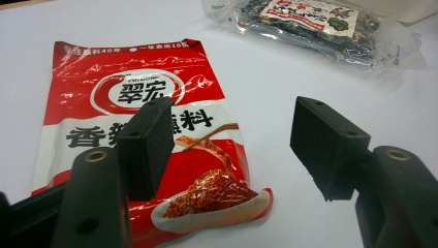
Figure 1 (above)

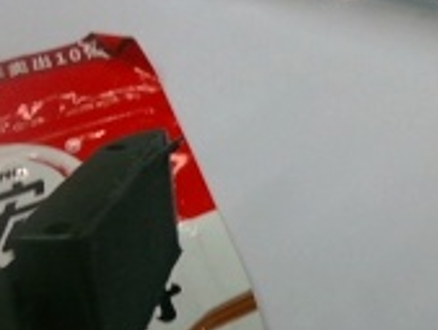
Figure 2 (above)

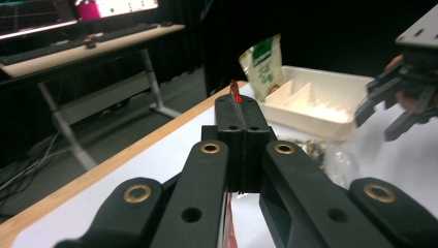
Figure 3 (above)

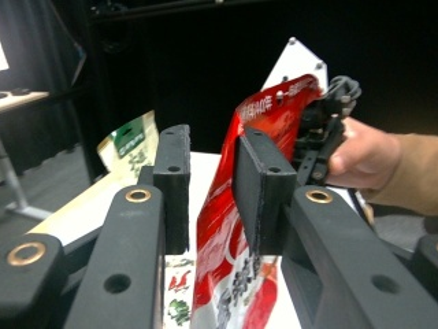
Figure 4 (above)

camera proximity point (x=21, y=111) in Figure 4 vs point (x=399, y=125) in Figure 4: point (x=399, y=125) in Figure 4
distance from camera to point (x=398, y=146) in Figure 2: 20.8 centimetres
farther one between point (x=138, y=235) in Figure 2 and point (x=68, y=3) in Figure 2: point (x=68, y=3) in Figure 2
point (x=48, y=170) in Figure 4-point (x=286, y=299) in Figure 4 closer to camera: point (x=286, y=299) in Figure 4
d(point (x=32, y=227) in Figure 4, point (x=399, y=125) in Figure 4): 186.3 centimetres
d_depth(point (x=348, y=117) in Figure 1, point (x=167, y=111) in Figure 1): 11.2 centimetres
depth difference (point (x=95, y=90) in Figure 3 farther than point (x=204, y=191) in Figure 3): 197.1 centimetres
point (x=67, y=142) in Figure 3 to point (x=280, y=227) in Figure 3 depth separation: 173.8 centimetres
